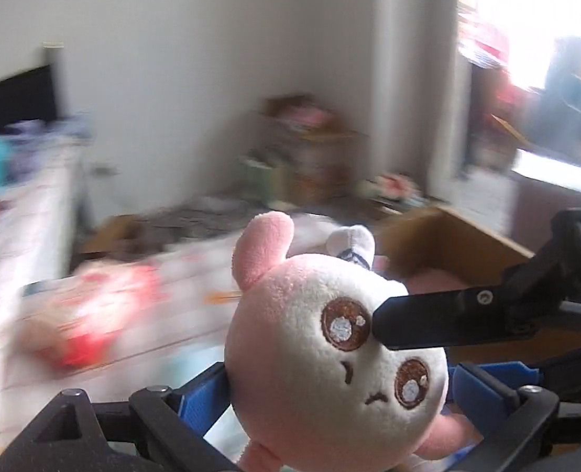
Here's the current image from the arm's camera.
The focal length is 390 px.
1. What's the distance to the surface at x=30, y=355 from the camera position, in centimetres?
Roughly 43.8 cm.
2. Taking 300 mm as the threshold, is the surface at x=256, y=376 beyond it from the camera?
No.
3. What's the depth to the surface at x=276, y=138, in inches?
Roughly 75.5 in.
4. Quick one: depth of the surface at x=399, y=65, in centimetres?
Roughly 153.2 cm.
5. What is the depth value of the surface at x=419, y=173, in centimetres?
Roughly 178.9 cm.
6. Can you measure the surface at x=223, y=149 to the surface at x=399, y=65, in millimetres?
Roughly 970 mm.
